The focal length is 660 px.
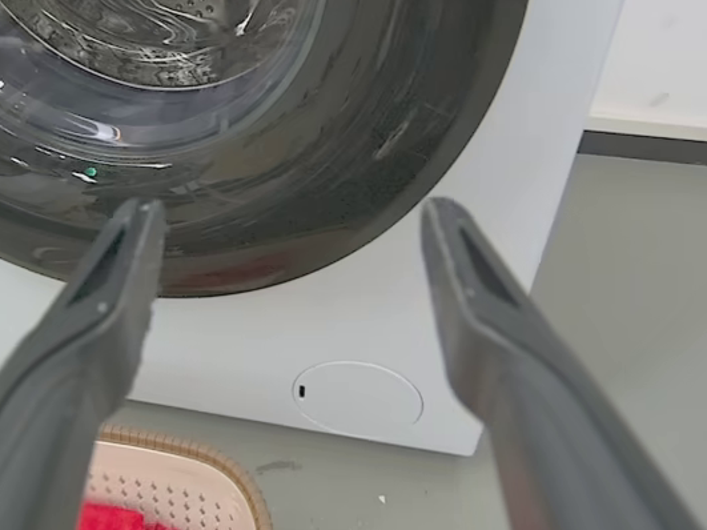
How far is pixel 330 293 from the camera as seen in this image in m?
0.523

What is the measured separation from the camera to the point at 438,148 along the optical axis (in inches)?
14.25

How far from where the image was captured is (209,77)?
426 millimetres

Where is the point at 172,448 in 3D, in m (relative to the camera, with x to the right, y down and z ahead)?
(-0.135, 0.135, 0.494)

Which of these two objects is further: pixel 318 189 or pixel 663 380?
pixel 663 380

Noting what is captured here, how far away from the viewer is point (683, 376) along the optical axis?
76.3 centimetres

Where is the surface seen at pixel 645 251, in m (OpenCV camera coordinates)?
(0.381, -0.022, 0.913)

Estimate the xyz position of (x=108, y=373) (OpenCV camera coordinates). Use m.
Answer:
(-0.034, 0.015, 0.089)

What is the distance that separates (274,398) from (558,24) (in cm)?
41.6

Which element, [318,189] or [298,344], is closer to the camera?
[318,189]

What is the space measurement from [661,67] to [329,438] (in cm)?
74.3

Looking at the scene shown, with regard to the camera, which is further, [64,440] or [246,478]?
[246,478]

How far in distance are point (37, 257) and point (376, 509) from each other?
0.376 meters

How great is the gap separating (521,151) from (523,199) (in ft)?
0.125

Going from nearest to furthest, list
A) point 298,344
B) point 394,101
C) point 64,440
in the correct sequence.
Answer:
point 64,440
point 394,101
point 298,344

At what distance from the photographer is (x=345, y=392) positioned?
608mm

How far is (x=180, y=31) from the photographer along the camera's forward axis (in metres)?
0.424

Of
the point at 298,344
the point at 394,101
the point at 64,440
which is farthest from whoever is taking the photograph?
the point at 298,344

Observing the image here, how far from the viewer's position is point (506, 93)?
388 millimetres

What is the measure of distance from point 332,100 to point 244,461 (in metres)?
0.411

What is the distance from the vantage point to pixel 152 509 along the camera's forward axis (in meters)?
0.534

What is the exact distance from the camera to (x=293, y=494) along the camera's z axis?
25.01 inches

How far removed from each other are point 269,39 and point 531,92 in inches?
6.33
